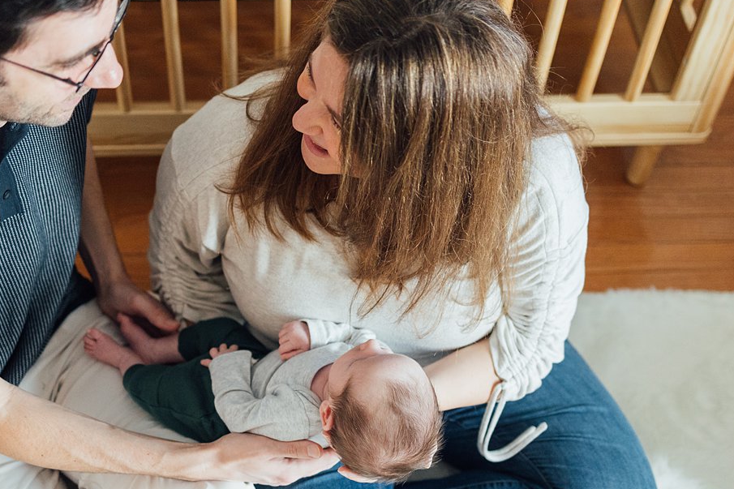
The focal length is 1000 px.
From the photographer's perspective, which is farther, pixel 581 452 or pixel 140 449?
pixel 581 452

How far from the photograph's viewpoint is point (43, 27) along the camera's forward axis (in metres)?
1.04

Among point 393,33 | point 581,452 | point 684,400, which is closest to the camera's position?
point 393,33

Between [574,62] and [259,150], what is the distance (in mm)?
1266

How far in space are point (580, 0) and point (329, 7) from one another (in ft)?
4.85

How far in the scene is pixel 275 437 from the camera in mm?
1363

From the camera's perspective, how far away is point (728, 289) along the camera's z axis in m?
2.09

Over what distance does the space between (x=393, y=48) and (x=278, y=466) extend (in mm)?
601

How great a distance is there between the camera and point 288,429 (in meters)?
1.35

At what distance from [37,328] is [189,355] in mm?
228

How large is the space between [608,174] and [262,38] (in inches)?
33.4

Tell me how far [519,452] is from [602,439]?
14cm

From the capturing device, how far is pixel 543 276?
4.57 ft

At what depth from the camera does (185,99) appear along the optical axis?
191 centimetres

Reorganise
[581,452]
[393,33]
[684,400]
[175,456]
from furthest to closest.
[684,400], [581,452], [175,456], [393,33]

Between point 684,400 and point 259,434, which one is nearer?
point 259,434

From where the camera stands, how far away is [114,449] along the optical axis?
1339mm

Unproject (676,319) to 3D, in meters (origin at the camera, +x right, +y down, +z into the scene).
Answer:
(0.62, 0.15, 2.02)

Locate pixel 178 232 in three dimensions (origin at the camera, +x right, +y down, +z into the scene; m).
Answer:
(-0.27, -0.02, 1.45)

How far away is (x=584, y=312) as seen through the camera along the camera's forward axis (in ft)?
6.60

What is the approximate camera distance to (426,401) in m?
1.28

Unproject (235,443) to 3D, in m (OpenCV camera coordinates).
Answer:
(-0.18, 0.27, 1.36)
